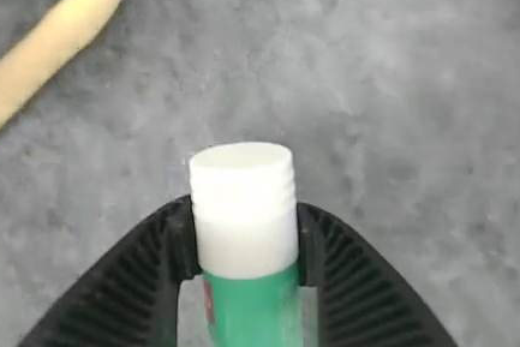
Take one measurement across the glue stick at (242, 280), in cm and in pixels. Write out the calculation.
Actual size ≈ 2.0 cm
Opposite edges: (204, 284), (298, 276)
Size in pixels = sqrt((298 - 204)^2 + (284 - 276)^2) = 94 px
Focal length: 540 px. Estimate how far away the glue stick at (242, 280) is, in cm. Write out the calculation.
Distance = focal length * actual size / size in pixels = 540 * 2.0 / 94 = 11.5 cm
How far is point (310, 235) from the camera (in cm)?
11.7
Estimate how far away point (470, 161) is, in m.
0.164
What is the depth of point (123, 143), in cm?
14.9
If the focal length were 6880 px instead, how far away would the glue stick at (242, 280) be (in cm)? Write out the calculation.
Distance = focal length * actual size / size in pixels = 6880 * 2.0 / 94 = 146.4 cm
